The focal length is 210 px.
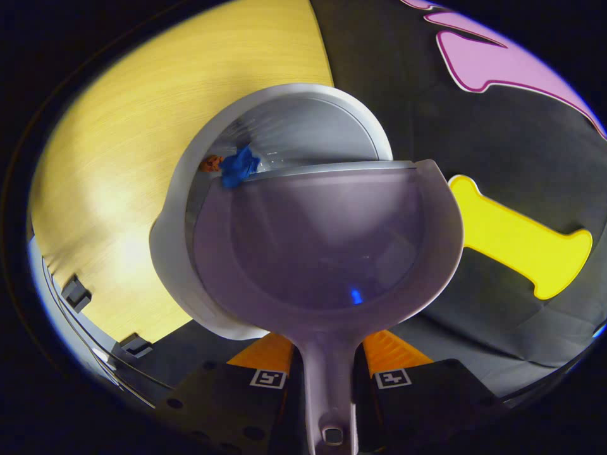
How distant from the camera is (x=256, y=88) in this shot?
0.298m

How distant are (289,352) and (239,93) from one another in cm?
42.8

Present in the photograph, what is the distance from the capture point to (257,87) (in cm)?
29.8

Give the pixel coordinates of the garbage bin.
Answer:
[303,120]

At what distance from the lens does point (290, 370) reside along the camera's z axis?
7.2 cm

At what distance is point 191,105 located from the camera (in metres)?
0.250

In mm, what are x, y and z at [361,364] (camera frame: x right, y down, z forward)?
(26, 76, 74)

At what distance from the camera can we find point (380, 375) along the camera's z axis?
58 millimetres

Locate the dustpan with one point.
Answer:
(322, 246)

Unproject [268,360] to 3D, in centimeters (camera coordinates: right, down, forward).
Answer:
(-2.0, 7.5, 8.0)

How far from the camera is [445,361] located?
5.4 centimetres

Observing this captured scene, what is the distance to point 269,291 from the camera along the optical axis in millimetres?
146

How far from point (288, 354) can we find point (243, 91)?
43.3 centimetres

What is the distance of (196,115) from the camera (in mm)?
265
